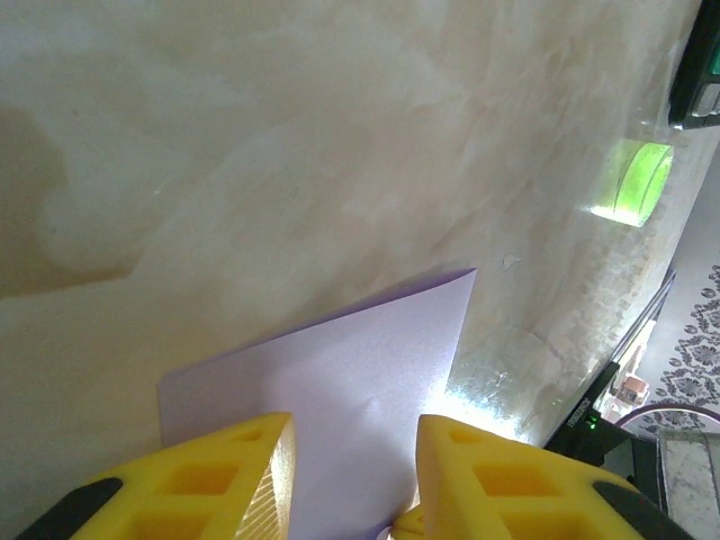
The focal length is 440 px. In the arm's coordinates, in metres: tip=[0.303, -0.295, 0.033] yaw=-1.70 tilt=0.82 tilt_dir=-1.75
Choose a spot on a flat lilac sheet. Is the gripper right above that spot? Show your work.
Flat lilac sheet: at (338, 360)
Spot straight below the gripper: (301, 394)
Error right in the picture ≈ 0.012 m
Error up in the picture ≈ 0.004 m
Picture right, in the arm's axes = (cos(yaw), sin(yaw)) = (cos(-1.70), sin(-1.70)) = (-0.129, -0.992)
Picture up, in the arm's axes = (-sin(yaw), cos(yaw)) = (0.992, -0.129)
Move = error right * picture right + error up * picture up = 0.012 * (-0.129, -0.992) + 0.004 * (0.992, -0.129) = (0.002, -0.012) m
Target = tip + move = (0.303, -0.295) + (0.002, -0.012) = (0.305, -0.307) m
Distance to move = sqrt(0.002^2 + (-0.012)^2) = 0.012 m
Lined up (within 0.02 m)? 0.012 < 0.02, so yes
